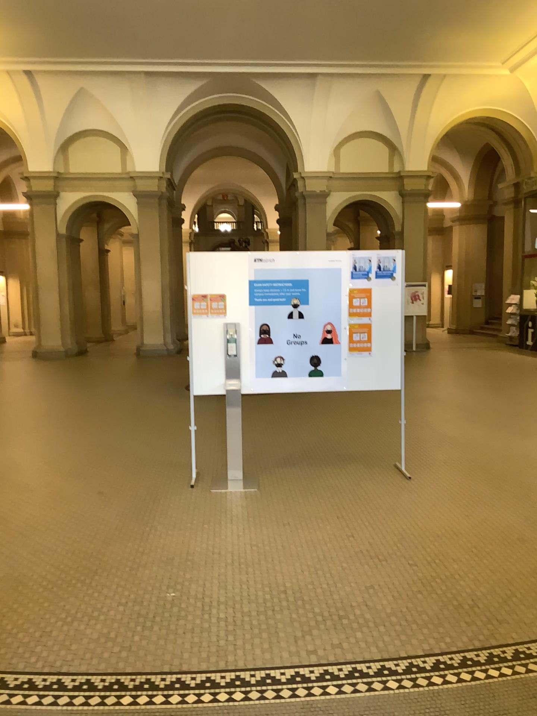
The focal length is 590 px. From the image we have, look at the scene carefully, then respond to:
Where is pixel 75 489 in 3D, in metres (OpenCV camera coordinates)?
(-1.50, 1.09, 4.62)

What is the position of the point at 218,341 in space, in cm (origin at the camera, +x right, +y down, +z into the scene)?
(-41, -7, 496)

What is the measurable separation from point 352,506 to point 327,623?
153cm

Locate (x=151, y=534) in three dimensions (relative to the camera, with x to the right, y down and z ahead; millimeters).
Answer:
(-758, 1200, 3861)

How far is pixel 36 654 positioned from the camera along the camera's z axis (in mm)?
2600

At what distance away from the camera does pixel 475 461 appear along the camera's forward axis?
4980 mm

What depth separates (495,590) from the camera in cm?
309

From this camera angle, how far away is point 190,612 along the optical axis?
291 cm

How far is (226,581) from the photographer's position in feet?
10.6

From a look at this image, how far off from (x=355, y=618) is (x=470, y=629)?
0.53 meters

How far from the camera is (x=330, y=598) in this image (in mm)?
3029

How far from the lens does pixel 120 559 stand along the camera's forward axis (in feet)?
11.5

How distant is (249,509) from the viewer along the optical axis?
4.30m

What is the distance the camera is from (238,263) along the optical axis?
4949 millimetres

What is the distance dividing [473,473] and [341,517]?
1335 mm

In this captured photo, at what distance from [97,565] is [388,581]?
166 centimetres
